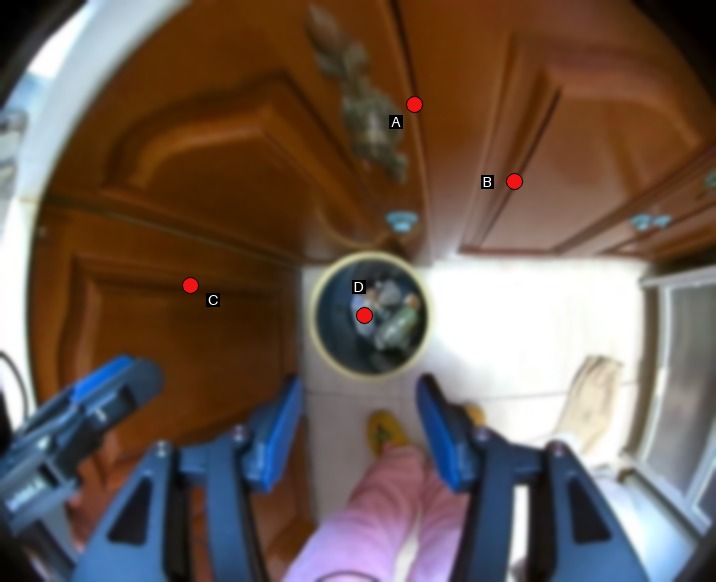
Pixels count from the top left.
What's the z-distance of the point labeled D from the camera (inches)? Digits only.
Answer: 27.1
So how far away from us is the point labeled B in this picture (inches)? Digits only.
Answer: 8.9
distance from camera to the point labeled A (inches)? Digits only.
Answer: 4.9
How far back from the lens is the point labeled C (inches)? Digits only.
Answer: 14.9
